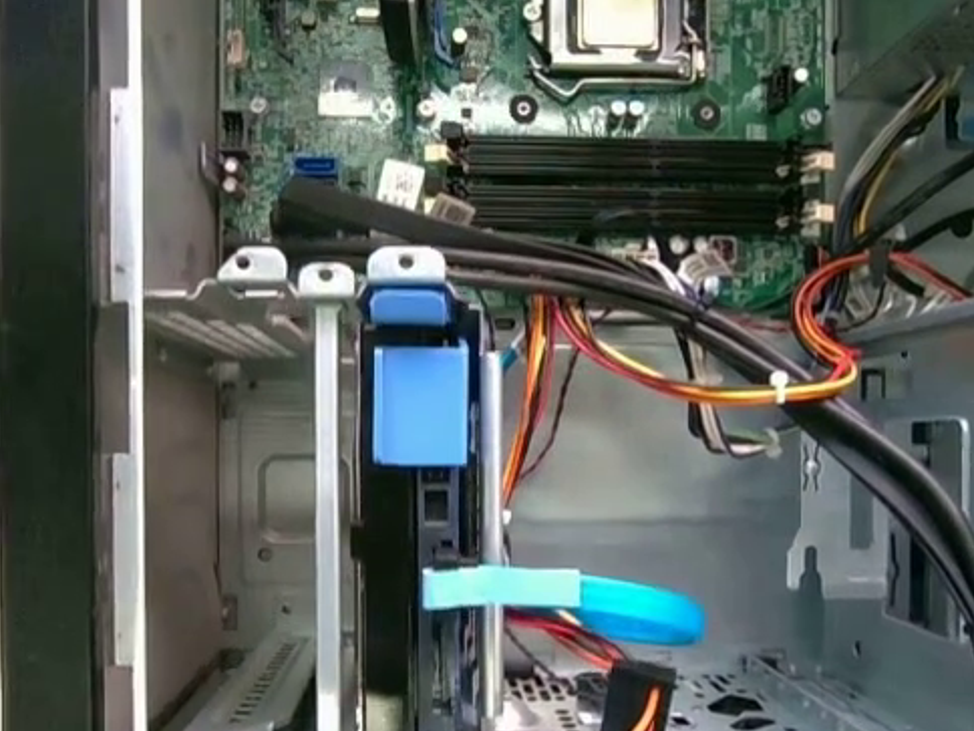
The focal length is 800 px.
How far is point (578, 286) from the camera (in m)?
0.258
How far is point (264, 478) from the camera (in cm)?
33.0
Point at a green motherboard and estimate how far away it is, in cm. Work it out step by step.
Pixel: (312, 85)
Opposite edges: (222, 100), (824, 100)
Size in the image = 824 - 222 = 602 px
Actual size ~ 24.5 cm
Depth = focal length * actual size / size in the image = 800 * 24.5 / 602 = 32.6 cm
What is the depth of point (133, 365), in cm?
16.7
